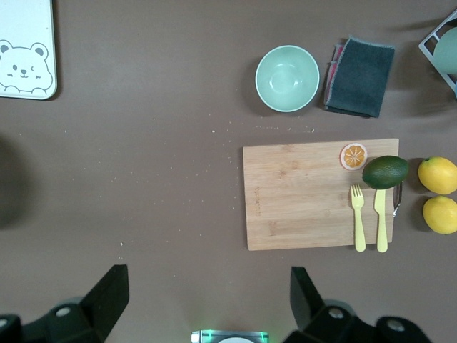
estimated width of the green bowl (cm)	12
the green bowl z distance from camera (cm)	54
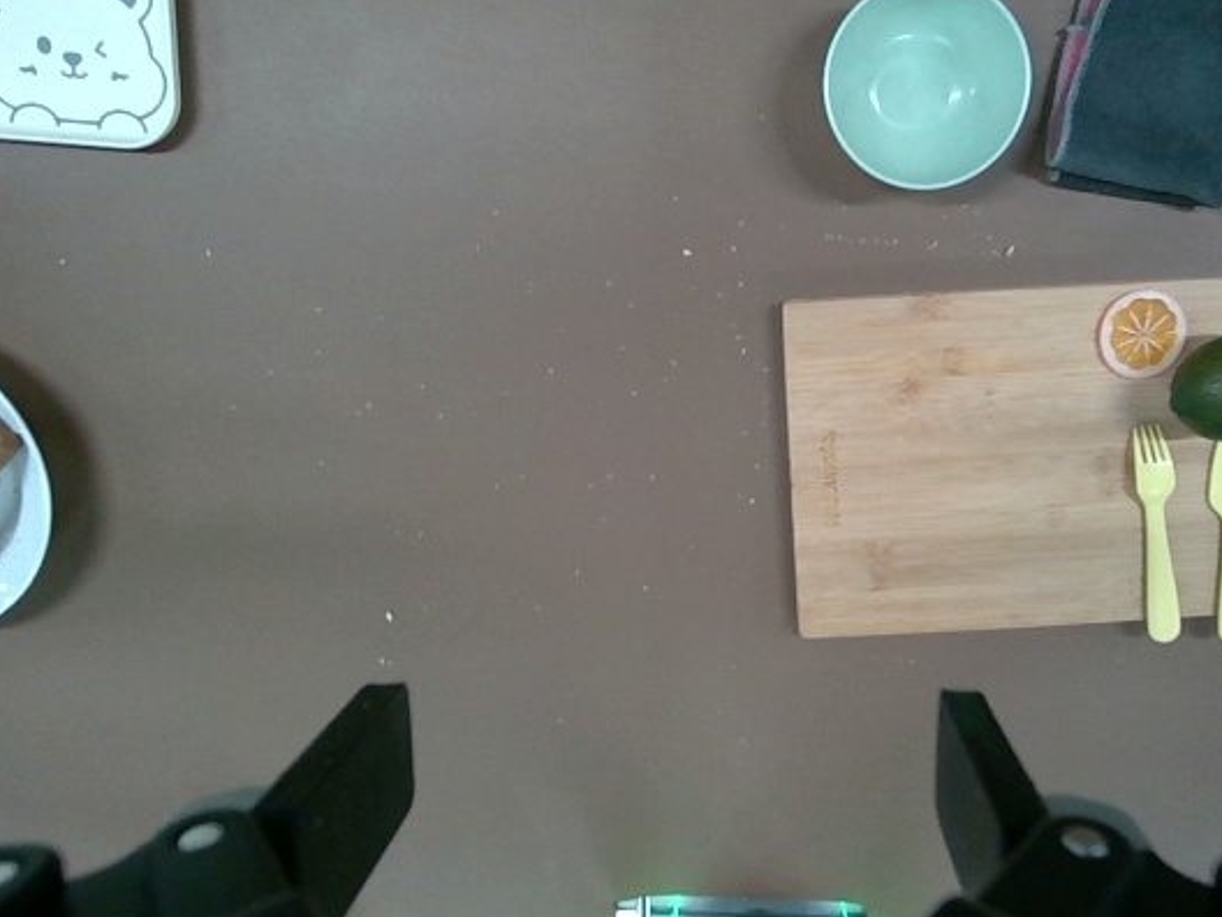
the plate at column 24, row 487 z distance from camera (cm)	60
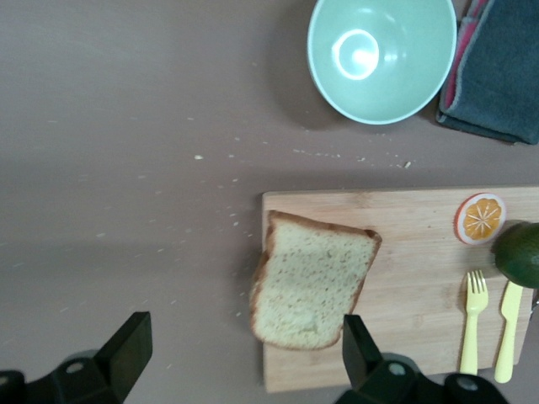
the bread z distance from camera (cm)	32
